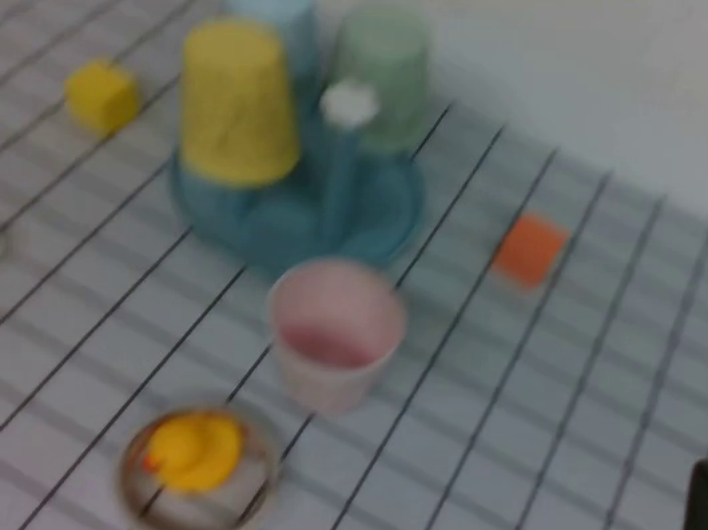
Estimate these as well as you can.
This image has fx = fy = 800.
Work out how far the orange block near 532,244 is from the camera's viewpoint. Tell me briefly.
22.5 in or so.

narrower than 0.6 in, the orange block near 532,244?
no

dist the orange block near 532,244 to the cup near 337,315? Tell me briefly.
Estimated: 6.1 in.

